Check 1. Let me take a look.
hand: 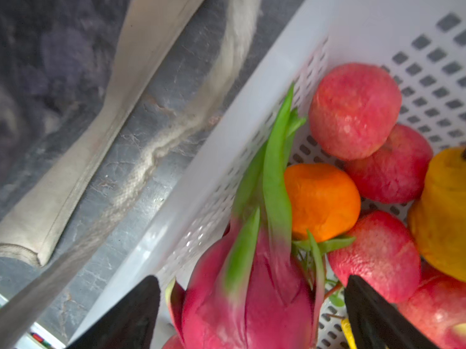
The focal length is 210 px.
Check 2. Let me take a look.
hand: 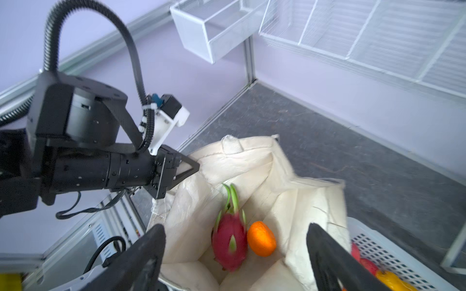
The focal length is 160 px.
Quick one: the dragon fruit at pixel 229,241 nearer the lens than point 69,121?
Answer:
nope
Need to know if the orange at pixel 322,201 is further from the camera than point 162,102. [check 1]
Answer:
nope
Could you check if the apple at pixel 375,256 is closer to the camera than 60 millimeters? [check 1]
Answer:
nope
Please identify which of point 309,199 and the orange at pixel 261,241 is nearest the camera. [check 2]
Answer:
point 309,199
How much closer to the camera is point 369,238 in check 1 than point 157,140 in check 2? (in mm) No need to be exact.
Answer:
121
